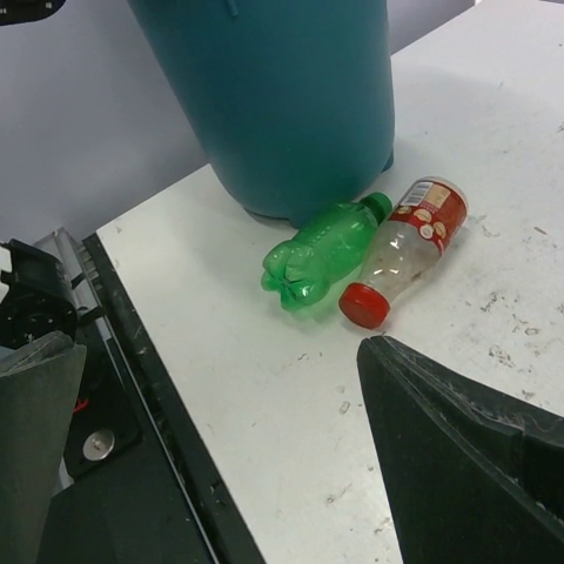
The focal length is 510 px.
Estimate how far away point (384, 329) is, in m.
0.433
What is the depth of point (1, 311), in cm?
39.2
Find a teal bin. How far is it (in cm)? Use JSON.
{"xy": [275, 65], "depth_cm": 40.5}
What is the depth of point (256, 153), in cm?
47.7
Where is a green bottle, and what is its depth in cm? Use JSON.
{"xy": [314, 259], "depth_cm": 43.6}
